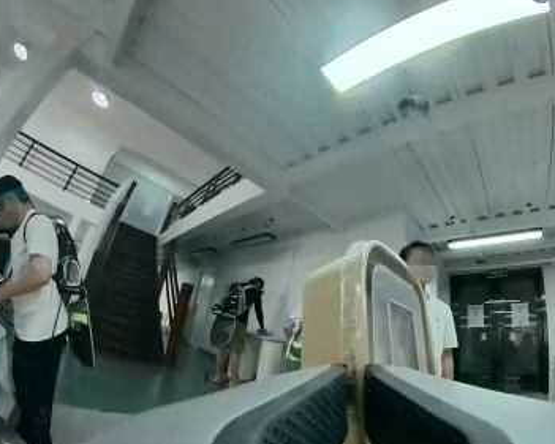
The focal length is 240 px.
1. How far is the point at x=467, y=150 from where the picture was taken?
189.7 centimeters
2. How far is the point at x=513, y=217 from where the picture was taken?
241.2 centimeters
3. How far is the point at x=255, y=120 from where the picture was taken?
248.4 centimeters
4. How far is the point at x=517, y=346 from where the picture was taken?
269.3 centimeters
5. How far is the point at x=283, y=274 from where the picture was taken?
443.6 centimeters
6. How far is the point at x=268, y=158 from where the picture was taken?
294.9 centimeters
